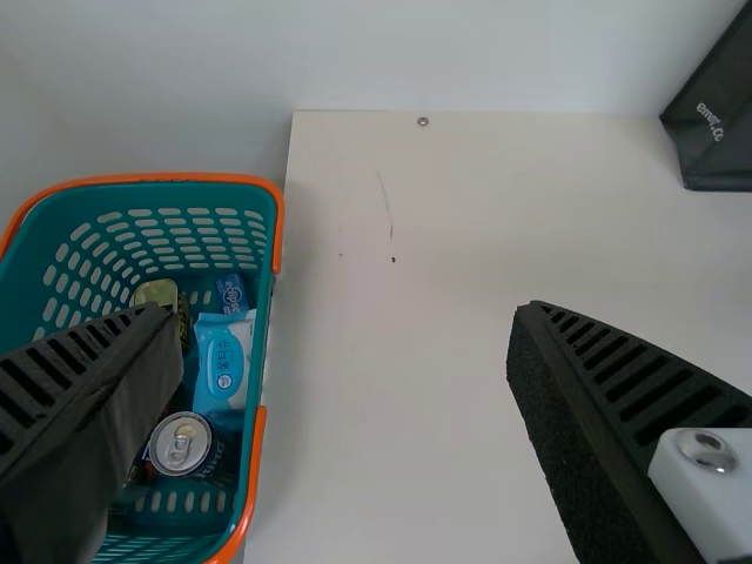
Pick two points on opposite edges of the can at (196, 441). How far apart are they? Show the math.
Actual size ≈ 5.0 cm
Endpoints: (190, 476), (201, 416)
Apparent size = √((201 − 190)² + (476 − 416)²) = 61 px
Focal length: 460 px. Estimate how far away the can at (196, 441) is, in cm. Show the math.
Depth = focal length × actual size ÷ apparent size = 460 × 5.0 ÷ 61 = 37.7 cm
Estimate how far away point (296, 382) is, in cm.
44.0
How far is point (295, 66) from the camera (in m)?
0.535
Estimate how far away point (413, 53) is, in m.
0.522
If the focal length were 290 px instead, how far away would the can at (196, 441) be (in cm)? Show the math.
Depth = focal length × actual size ÷ apparent size = 290 × 5.0 ÷ 61 = 23.8 cm
